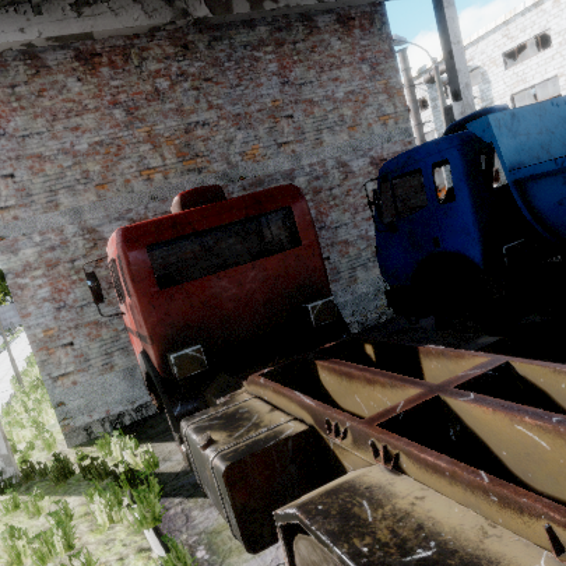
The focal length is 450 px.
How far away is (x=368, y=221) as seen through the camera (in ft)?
39.6

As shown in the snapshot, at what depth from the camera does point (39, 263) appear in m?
8.43

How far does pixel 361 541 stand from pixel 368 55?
1220 centimetres

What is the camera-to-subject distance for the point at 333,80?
38.3 ft

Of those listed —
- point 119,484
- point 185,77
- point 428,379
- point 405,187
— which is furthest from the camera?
point 405,187

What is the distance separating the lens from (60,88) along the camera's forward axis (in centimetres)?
872

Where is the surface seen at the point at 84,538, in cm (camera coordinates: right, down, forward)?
(-257, 331, 527)

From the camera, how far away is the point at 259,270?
639 centimetres

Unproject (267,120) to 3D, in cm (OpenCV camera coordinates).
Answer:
(-44, -376, 1081)

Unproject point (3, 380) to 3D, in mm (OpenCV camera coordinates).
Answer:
(-12981, 4523, 18882)

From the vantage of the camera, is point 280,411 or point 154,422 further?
point 154,422

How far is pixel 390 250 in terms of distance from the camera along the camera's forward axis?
8758 millimetres

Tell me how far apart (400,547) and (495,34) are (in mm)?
35144

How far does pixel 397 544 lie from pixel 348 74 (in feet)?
38.1

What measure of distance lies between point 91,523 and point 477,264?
6714 millimetres

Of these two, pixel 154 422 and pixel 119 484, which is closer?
pixel 119 484

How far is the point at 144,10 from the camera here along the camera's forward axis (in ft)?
28.9

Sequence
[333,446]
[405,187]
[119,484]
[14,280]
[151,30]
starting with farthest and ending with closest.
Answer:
[405,187] > [151,30] > [14,280] > [119,484] > [333,446]

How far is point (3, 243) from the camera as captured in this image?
8137 mm

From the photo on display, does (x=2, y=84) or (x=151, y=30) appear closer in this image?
(x=2, y=84)

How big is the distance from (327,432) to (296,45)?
10.3m

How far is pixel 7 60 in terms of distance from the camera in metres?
8.29

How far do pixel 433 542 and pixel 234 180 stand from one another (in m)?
9.13
